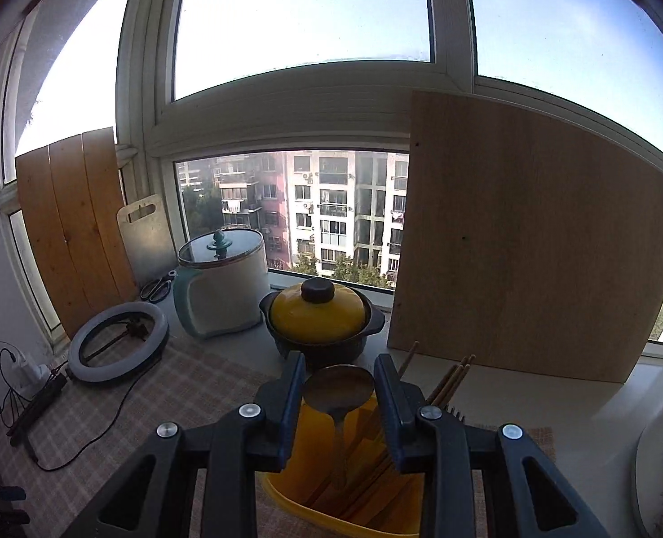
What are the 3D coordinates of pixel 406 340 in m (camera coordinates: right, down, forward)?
(0.126, 0.120, 0.442)

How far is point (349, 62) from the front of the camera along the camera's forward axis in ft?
1.162

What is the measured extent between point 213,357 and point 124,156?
0.560 metres

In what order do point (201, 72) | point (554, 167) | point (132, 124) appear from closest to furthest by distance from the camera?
1. point (554, 167)
2. point (201, 72)
3. point (132, 124)

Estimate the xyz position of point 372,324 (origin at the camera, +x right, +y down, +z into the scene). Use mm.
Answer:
(59, 80, 396)

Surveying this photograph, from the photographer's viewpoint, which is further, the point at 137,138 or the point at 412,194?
the point at 137,138

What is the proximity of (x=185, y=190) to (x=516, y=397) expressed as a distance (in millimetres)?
879

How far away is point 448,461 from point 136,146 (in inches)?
32.29

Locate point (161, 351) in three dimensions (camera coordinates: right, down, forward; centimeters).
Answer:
(-31.9, 14.7, 42.7)

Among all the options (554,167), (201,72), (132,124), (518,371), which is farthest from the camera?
(132,124)

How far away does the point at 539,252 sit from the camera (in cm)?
31.7

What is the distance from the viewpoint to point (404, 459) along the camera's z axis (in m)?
0.062

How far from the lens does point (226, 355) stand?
17.19 inches

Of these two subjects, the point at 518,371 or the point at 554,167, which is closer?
the point at 554,167

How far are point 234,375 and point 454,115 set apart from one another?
0.504 meters

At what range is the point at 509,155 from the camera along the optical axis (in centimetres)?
29.6

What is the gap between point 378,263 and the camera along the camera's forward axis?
563 mm

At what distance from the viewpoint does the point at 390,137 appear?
394 mm

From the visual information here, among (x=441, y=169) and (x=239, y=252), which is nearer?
(x=441, y=169)

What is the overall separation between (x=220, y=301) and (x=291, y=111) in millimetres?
350

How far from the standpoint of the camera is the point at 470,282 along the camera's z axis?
37.3 cm

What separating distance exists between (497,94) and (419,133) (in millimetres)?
172

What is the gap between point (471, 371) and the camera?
39.4cm
